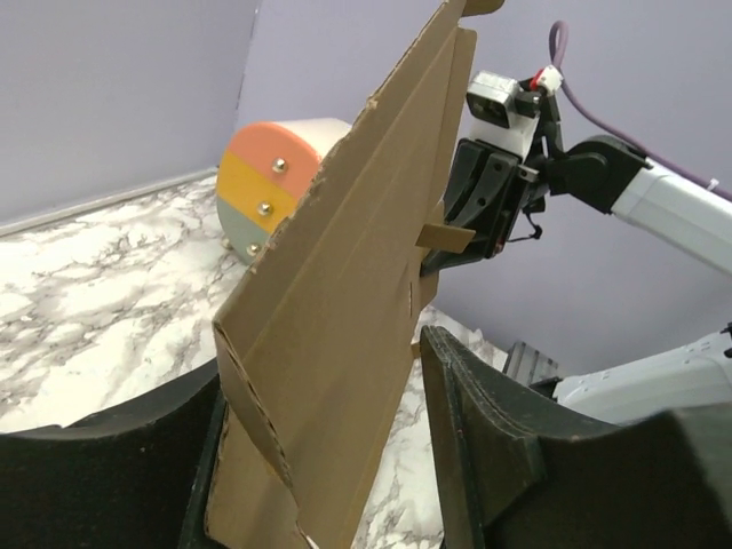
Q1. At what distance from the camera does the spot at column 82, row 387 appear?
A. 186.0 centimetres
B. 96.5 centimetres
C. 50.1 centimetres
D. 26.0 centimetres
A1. C.

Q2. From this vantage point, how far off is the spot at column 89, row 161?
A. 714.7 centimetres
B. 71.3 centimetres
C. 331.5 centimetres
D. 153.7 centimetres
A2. B.

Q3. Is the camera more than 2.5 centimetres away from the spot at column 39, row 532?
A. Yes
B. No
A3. A.

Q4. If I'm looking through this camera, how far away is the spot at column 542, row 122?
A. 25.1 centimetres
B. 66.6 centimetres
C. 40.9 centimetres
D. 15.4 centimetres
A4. C.

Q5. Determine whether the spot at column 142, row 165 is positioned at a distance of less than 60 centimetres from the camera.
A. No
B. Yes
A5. A.

